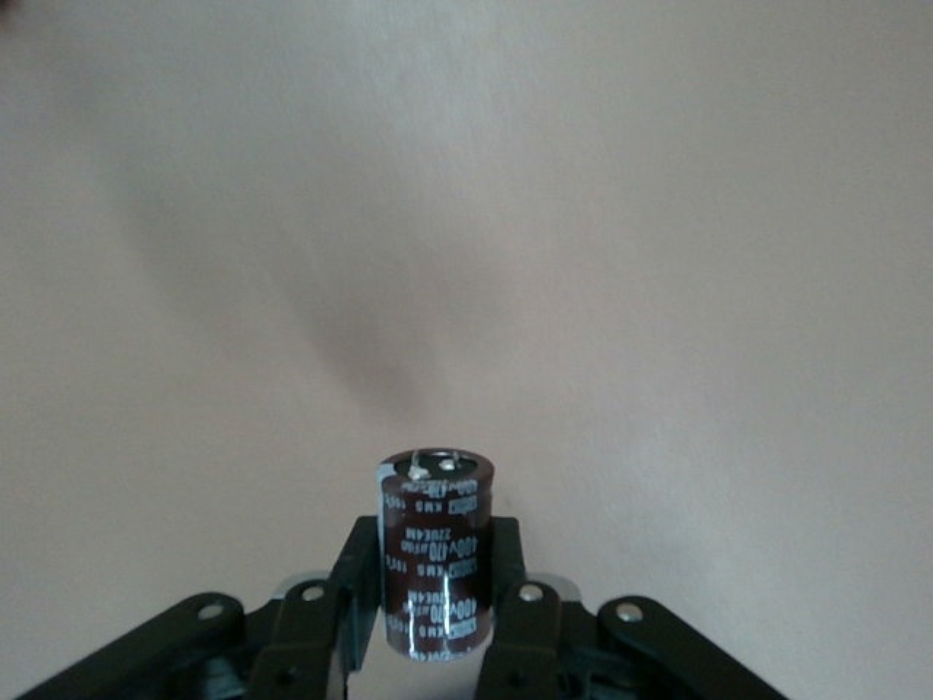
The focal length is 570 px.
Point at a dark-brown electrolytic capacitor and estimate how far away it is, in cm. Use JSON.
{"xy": [432, 534], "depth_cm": 13.4}
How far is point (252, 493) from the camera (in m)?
0.255
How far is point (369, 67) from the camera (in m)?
0.226
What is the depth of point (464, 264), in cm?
23.6
